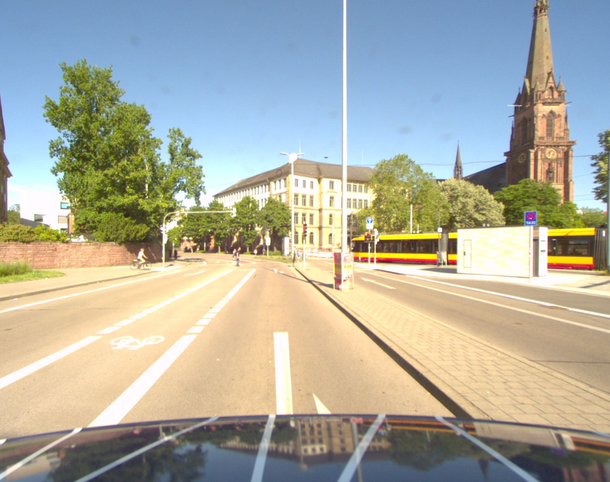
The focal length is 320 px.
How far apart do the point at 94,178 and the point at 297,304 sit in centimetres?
2784

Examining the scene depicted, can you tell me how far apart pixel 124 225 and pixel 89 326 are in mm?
25560

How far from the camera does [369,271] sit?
79.6 ft

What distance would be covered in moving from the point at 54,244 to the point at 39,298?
15947 mm

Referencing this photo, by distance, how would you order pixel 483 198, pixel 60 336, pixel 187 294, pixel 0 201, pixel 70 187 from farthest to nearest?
1. pixel 483 198
2. pixel 0 201
3. pixel 70 187
4. pixel 187 294
5. pixel 60 336

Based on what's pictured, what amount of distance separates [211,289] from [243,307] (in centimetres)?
507

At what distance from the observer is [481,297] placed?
1207 centimetres

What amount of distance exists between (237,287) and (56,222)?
265 feet

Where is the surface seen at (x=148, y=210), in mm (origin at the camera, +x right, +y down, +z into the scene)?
(-15905, -3076, 31260)

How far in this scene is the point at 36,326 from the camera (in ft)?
23.0

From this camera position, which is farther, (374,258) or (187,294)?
(374,258)

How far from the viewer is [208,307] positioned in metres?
9.34

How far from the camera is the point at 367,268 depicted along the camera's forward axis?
28.3m

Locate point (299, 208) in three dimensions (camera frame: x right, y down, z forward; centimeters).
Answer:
(-182, -772, 7804)

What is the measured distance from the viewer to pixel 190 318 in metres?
7.90

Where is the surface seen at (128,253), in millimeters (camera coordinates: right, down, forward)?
(-17710, 1280, 30694)

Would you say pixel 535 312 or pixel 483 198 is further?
pixel 483 198

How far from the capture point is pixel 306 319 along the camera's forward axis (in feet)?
25.1

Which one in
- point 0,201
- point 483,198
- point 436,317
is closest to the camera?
point 436,317

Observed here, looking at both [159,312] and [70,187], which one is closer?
[159,312]

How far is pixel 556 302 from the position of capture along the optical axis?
36.3ft

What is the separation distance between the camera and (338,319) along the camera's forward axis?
7.54 meters

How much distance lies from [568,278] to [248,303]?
18.7 metres
